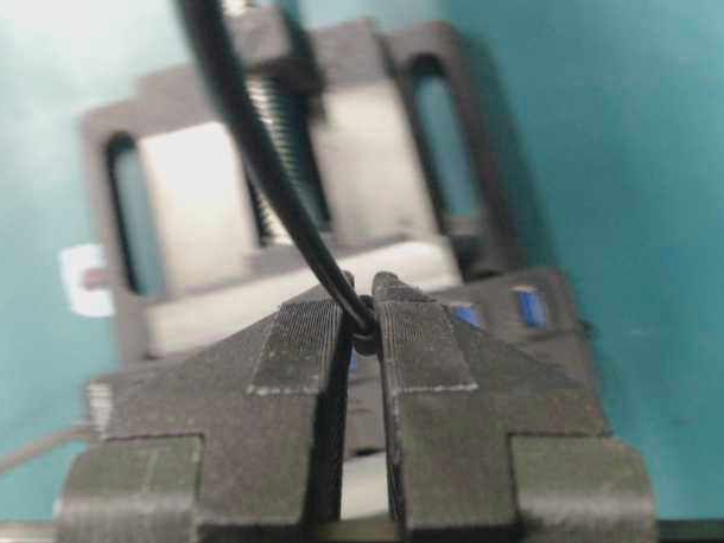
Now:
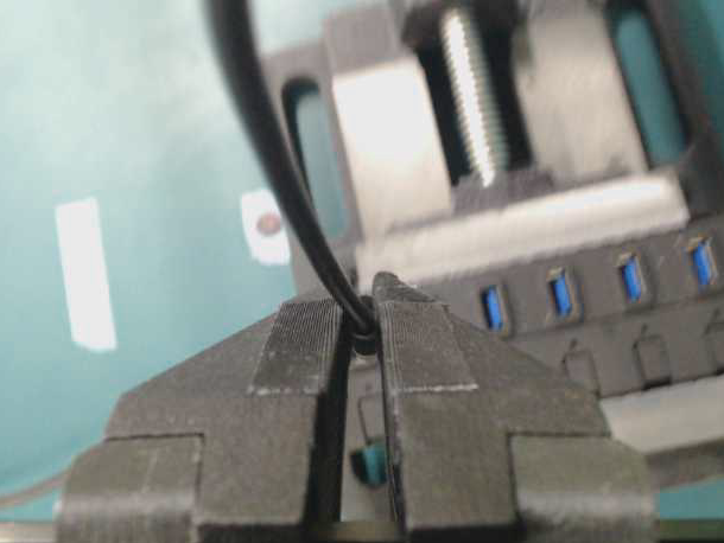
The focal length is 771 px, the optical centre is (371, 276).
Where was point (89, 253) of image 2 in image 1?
out of view
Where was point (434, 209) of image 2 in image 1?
[238, 269]
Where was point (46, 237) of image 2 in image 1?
out of view
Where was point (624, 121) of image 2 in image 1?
[415, 184]
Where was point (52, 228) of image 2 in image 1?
out of view
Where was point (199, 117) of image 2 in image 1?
[21, 172]
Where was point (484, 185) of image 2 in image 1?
[278, 248]
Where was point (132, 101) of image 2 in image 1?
out of view
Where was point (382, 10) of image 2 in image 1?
[193, 73]
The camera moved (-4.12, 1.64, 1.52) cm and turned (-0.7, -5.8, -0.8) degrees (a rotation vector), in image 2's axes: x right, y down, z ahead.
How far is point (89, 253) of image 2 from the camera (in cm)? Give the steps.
Match in image 1: out of view, so can't triangulate
Estimated depth ≈ 31.8 cm
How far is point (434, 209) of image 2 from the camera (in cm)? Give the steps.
Match in image 1: (238, 269)
Lens distortion: small
Corrected for the turn = (238, 269) rotated by (0.7, 5.8, 0.8) degrees = (317, 258)
Parallax in x = 317 - 434 = -117 px
Pixels from centre = 317 - 371 = -54 px
Depth = (focal length * move right - pixels from centre * move ahead) / parallax = (771 * (-4.12) - (-54) * 1.52) / (-117) = (-3176.52 - (-82.08)) / (-117) = -3094.44 / (-117) = 26.4 cm
